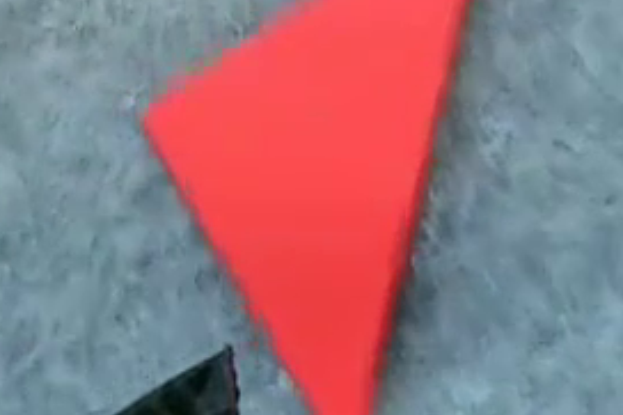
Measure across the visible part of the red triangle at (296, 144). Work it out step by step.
True size: about 4.7 cm
Endpoints: (149, 109), (427, 176)
Size in pixels = sqrt((427 - 149)^2 + (176 - 109)^2) = 286 px
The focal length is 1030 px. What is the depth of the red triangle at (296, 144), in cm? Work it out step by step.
Distance from the camera = focal length * true size / size in pixels = 1030 * 4.7 / 286 = 16.9 cm
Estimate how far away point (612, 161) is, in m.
0.16
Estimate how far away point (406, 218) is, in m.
0.16
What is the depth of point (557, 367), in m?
0.17
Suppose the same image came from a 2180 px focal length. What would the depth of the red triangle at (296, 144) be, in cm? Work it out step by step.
Distance from the camera = focal length * true size / size in pixels = 2180 * 4.7 / 286 = 35.8 cm
